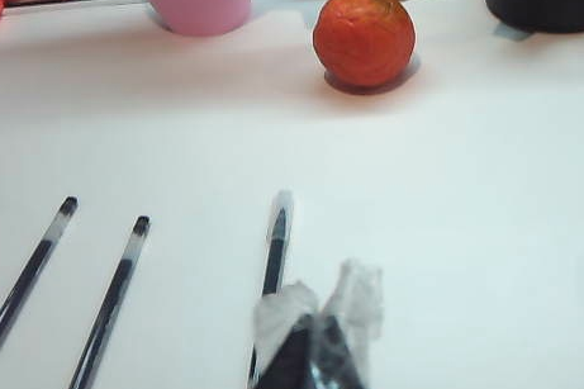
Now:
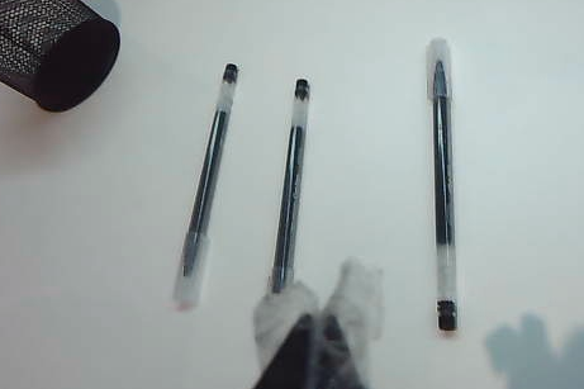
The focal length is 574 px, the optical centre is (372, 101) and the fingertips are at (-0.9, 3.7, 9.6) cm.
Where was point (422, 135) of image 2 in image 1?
[254, 272]
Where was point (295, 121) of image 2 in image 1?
[127, 254]
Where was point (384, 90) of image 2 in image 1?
[225, 231]
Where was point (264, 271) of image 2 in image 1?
out of view
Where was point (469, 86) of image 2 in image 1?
[306, 233]
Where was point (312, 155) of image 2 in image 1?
[136, 287]
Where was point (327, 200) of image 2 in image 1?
[142, 330]
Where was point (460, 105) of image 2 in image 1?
[295, 249]
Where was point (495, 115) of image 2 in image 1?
[326, 259]
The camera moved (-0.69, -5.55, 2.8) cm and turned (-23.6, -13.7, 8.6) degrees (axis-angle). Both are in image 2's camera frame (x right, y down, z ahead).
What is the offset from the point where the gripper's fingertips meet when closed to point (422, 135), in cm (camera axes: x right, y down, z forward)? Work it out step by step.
In image 1: (254, 272)
Lens distortion: small
Corrected for the turn = (254, 272) rotated by (23.6, 13.7, -8.6) degrees = (404, 34)
Parallax in y = 34 - 135 = -101 px
Pixels from centre = 34 - 101 = -67 px
Depth = (focal length * move down - pixels from centre * move ahead) / parallax = (574 * (-5.55) - (-67) * 2.8) / (-101) = (-3185.7 - (-187.6)) / (-101) = -2998.1 / (-101) = 29.7 cm
Right of the camera = (x - centre x) * depth / focal length = (422 - 372) * 29.7 / 574 = 2.6 cm
Down from the camera = (y - centre y) * depth / focal length = (135 - 101) * 29.7 / 574 = 1.8 cm
Offset = (right, down, depth) - fingertips = (2.6, 1.8, 29.7) - (-0.9, 3.7, 9.6) = (3.5, -1.9, 20.1) cm
Between the fingers? no
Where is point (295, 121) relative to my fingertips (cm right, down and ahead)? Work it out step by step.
In image 1: (127, 254)
Lens distortion: small
Corrected for the turn = (127, 254) rotated by (23.6, 13.7, -8.6) degrees = (289, 33)
Parallax in y = 33 - 121 = -88 px
Pixels from centre = 33 - 101 = -68 px
Depth = (focal length * move down - pixels from centre * move ahead) / parallax = (574 * (-5.55) - (-68) * 2.8) / (-88) = (-3185.7 - (-190.4)) / (-88) = -2995.3 / (-88) = 34.0 cm
Right of the camera = (x - centre x) * depth / focal length = (295 - 372) * 34.0 / 574 = -4.6 cm
Down from the camera = (y - centre y) * depth / focal length = (121 - 101) * 34.0 / 574 = 1.2 cm
Offset = (right, down, depth) - fingertips = (-4.6, 1.2, 34.0) - (-0.9, 3.7, 9.6) = (-3.7, -2.5, 24.4) cm
Between the fingers? no
